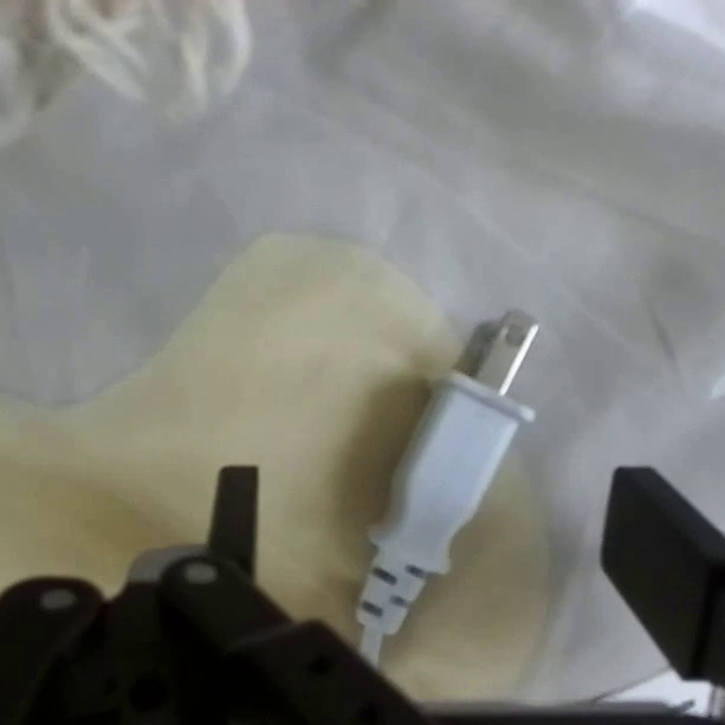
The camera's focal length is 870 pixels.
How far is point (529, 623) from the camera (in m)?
0.18
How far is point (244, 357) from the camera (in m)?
0.18
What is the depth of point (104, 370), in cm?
18.8
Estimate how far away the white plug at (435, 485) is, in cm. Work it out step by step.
Actual size ~ 7.0 cm
Edge pixels: (358, 620), (532, 318)
Size in the image = sqrt((532 - 358)**2 + (620 - 318)**2) = 349 px
Distance = focal length * actual size / size in the image = 870 * 7.0 / 349 = 17.4 cm
